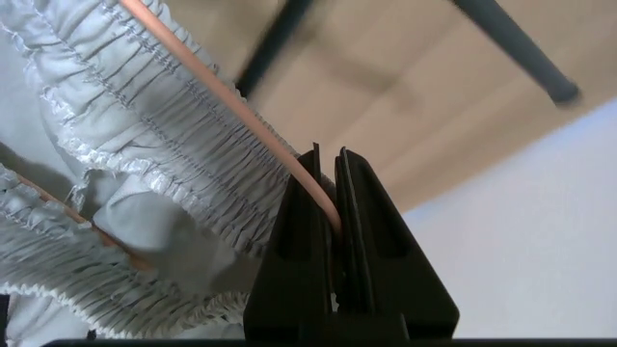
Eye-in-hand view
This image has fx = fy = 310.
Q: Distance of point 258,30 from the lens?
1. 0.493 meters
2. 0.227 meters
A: 1
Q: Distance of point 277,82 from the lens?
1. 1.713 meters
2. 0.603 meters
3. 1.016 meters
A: 2
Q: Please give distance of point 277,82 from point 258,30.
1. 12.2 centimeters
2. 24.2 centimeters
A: 1
